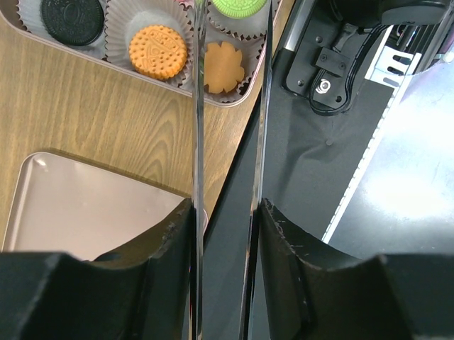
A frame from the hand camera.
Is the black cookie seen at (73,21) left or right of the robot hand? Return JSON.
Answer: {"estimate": "left"}
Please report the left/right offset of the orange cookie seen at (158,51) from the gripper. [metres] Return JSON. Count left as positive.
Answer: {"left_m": 0.057}
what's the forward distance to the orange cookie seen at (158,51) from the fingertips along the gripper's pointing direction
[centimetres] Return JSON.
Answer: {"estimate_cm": 14.5}
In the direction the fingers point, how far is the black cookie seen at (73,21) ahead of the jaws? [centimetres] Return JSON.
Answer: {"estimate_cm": 16.0}
